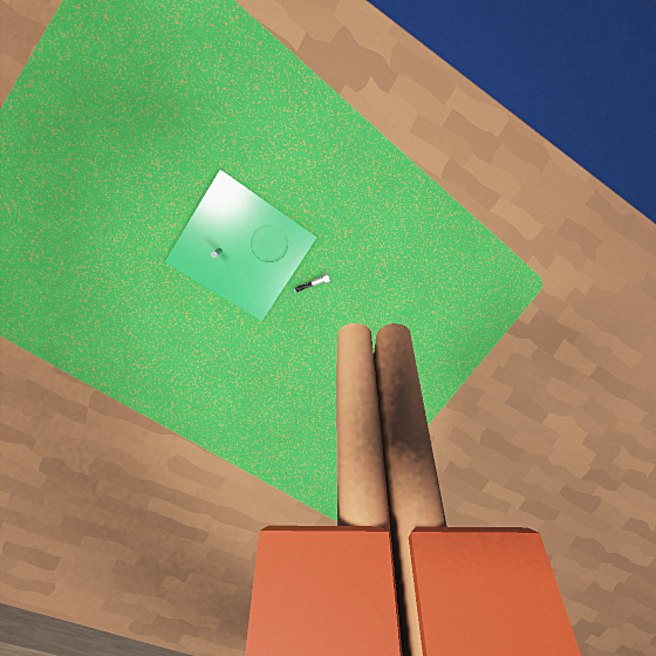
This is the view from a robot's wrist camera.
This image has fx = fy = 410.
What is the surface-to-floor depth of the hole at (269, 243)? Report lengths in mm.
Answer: 5
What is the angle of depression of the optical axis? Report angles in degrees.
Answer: 73
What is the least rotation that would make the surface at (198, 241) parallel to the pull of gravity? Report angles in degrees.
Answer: 90
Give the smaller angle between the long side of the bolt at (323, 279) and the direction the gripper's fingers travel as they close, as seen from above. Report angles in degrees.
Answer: 21
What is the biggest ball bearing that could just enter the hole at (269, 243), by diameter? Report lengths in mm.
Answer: 43
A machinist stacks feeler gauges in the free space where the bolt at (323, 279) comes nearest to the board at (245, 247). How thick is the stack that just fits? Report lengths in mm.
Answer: 9
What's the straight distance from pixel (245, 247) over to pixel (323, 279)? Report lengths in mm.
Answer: 97
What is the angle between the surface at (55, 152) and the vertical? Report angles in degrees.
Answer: 90
